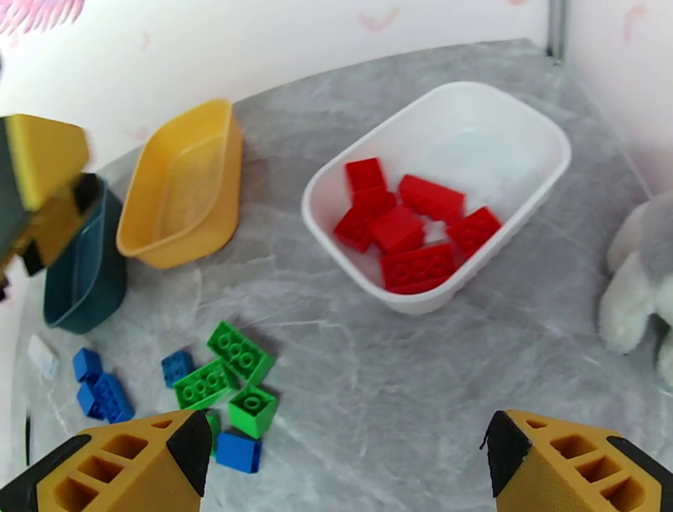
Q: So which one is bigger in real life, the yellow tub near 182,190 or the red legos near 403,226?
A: the yellow tub
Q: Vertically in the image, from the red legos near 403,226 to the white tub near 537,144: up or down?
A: up
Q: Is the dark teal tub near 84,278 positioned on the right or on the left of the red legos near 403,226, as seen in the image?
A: left
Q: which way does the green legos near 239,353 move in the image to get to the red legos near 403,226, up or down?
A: up
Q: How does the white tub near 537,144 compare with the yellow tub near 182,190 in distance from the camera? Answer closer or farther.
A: closer
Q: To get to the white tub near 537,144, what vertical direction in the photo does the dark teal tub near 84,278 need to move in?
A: up
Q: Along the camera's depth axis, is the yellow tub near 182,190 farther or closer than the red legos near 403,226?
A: farther
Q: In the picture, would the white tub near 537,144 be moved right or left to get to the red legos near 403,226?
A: left
